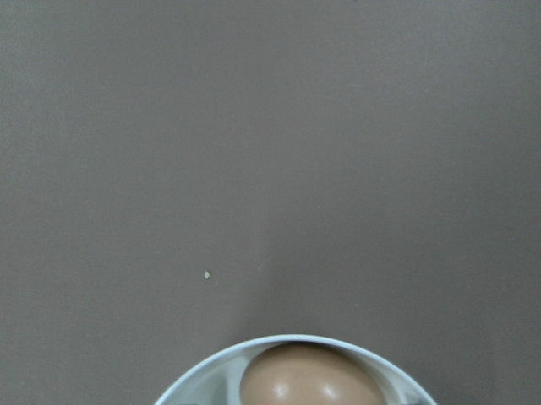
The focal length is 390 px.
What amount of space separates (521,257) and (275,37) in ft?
0.527

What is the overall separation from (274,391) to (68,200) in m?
0.130

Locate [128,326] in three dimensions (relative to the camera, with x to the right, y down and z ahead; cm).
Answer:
(-6.6, 5.7, 18.3)

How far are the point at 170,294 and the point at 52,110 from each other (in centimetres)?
10.9

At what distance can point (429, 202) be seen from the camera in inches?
7.45

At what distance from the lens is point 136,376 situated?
18.0 cm

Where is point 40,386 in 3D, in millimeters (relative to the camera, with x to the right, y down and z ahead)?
(-106, 84, 180)

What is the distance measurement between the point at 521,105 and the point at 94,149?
212 mm

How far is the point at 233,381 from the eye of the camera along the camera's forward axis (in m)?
0.166

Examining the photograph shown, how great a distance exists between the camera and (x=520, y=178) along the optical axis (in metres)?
0.191

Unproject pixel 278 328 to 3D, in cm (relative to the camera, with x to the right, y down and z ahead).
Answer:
(0.4, 5.8, 18.2)

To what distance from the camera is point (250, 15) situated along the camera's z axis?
201 millimetres

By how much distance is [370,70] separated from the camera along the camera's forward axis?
197 millimetres

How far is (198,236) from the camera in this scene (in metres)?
0.188

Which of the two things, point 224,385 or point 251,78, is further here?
point 251,78

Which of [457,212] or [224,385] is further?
[457,212]

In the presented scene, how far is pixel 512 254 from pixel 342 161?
9.2 centimetres

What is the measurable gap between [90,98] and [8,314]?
0.362 ft

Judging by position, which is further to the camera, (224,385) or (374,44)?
(374,44)

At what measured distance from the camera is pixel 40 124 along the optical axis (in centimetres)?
19.4

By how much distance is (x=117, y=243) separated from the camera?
0.188 metres
